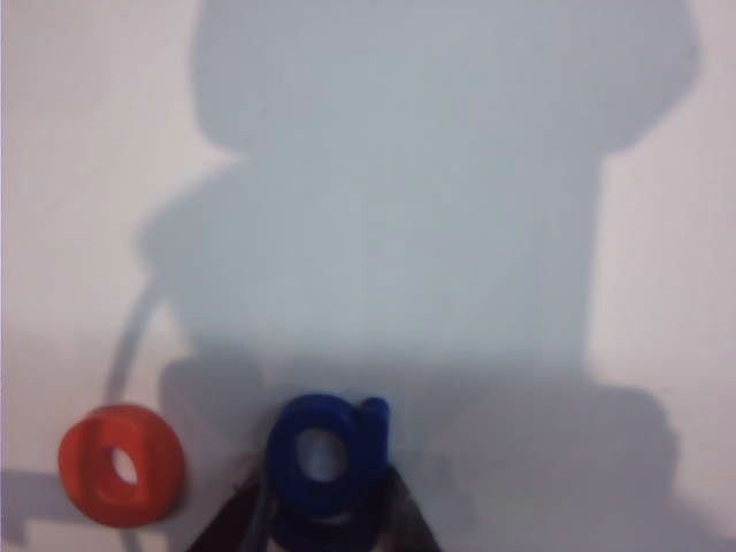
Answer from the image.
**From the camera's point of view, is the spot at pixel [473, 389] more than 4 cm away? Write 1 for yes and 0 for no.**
1

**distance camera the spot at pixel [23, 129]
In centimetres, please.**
About 9.5 cm.

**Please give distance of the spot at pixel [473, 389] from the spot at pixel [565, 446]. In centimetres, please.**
About 2.0 cm.

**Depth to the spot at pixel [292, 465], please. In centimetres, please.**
About 9.6 cm.

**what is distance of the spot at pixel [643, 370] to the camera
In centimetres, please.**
About 9.2 cm.

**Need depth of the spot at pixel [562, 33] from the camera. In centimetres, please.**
About 8.2 cm.

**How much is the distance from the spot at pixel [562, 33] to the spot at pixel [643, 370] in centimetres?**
About 5.8 cm.

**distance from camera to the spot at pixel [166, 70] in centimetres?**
About 9.0 cm.

